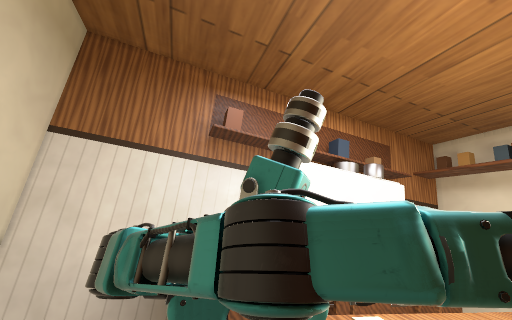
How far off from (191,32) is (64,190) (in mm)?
1711

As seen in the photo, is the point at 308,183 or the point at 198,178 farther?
the point at 198,178

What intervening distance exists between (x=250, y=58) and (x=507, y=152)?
3.022 metres

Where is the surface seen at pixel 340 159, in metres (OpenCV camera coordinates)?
(0.967, -0.006, 2.468)

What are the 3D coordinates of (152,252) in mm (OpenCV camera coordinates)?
(-122, 109, 254)

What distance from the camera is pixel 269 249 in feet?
0.460

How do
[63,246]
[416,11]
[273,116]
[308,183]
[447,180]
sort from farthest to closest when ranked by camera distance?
[447,180]
[273,116]
[63,246]
[416,11]
[308,183]

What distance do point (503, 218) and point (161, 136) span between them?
226.3cm

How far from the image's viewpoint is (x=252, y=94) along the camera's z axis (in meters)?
2.553

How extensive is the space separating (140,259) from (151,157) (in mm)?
1973

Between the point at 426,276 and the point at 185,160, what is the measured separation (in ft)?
7.119

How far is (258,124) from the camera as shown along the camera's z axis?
250.1cm

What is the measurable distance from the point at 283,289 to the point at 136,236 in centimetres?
22.7

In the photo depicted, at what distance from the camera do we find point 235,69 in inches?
92.00

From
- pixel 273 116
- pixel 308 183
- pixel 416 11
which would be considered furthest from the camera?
pixel 273 116

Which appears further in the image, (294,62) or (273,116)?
(273,116)

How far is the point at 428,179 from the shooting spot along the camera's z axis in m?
3.331

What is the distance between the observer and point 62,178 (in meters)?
1.774

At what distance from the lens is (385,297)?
0.408 feet

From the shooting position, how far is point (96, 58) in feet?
6.708

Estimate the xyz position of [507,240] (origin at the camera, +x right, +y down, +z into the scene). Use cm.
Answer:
(15.8, 5.1, 13.6)

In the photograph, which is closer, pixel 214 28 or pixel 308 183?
pixel 308 183

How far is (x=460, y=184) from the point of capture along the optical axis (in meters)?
3.077
